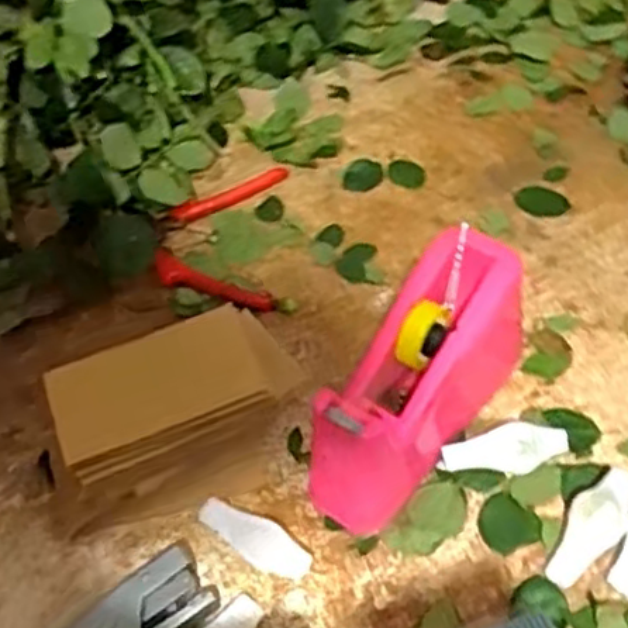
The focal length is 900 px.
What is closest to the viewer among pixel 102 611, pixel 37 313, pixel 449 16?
pixel 102 611

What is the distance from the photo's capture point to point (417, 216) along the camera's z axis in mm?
777

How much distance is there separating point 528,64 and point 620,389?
1.244ft

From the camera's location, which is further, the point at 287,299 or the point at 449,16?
the point at 449,16

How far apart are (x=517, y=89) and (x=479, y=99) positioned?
0.129ft

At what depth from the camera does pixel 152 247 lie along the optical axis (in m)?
0.772

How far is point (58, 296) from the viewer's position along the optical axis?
75.0 cm

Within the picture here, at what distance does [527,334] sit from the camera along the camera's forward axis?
0.707 meters

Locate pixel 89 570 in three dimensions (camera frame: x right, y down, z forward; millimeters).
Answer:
(-153, 174, 621)

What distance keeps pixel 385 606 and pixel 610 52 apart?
0.595 metres

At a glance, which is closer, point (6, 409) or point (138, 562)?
point (138, 562)

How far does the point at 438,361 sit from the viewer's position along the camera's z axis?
60.6cm

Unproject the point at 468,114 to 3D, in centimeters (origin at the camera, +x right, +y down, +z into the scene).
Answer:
(14.7, -19.0, 85.7)

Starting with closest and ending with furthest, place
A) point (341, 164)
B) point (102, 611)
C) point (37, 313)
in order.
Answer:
point (102, 611) < point (37, 313) < point (341, 164)

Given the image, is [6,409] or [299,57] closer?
[6,409]

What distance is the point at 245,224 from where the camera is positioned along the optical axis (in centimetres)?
79.5

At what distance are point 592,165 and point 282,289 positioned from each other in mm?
300

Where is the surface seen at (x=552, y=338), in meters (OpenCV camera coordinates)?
(0.186, 0.019, 0.703)

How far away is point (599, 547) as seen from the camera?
58.4 centimetres

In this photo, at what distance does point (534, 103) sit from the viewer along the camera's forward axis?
2.785ft

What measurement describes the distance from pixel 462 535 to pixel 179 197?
38.6 centimetres

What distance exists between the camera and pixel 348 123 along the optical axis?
33.76 inches

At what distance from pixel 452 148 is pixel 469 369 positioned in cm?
28.2
